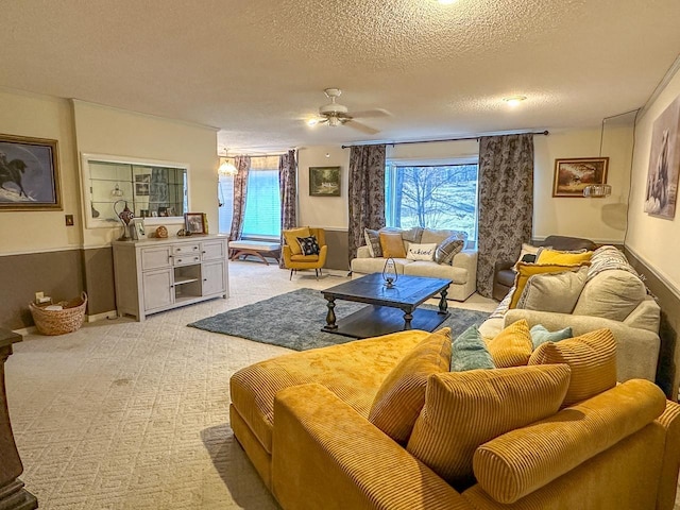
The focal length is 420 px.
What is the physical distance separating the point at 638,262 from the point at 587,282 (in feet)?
5.00

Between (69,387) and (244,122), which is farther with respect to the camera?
(244,122)

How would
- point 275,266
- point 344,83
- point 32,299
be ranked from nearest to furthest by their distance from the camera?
point 344,83 < point 32,299 < point 275,266

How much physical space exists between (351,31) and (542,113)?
117 inches

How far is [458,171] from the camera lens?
21.1ft

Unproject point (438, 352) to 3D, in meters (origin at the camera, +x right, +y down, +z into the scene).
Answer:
(0.37, 0.37, 1.58)

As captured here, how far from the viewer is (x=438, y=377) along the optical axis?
1114 mm

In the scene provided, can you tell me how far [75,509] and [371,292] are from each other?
2.76m

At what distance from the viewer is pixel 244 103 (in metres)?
4.09

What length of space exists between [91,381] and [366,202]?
4.83m

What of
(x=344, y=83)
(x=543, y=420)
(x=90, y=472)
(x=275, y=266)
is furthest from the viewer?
(x=275, y=266)

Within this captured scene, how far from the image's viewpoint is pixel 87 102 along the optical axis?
13.5 feet

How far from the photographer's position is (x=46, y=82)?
345 cm

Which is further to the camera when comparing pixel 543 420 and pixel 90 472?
pixel 90 472

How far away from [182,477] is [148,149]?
3.88 metres

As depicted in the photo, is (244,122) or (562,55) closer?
(562,55)

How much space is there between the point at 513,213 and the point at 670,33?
3.46 metres

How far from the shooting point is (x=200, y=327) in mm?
4246

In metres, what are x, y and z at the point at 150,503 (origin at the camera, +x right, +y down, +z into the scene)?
(-0.85, 1.11, 1.85)

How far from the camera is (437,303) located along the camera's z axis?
17.8 ft

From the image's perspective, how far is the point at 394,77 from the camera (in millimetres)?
3211

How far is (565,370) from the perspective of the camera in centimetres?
127

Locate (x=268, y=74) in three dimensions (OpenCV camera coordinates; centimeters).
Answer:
(-55, -137, 317)
